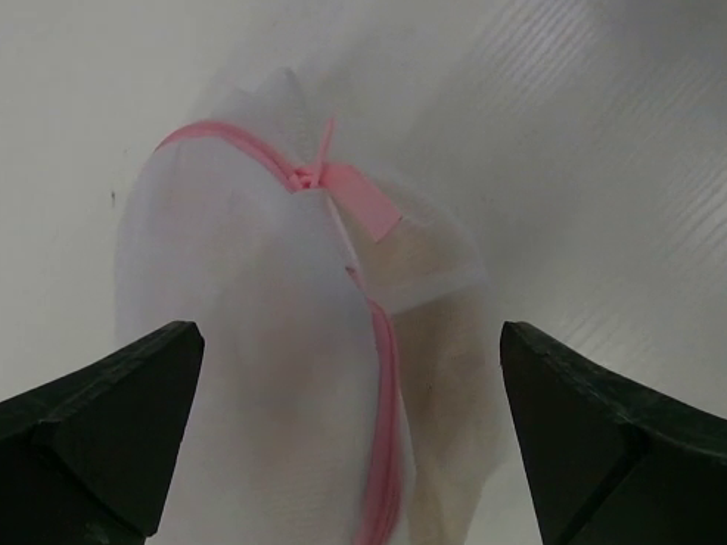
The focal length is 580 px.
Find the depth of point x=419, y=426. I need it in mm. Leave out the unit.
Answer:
256
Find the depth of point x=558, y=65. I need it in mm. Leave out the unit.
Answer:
217
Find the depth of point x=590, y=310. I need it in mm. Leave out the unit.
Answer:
233
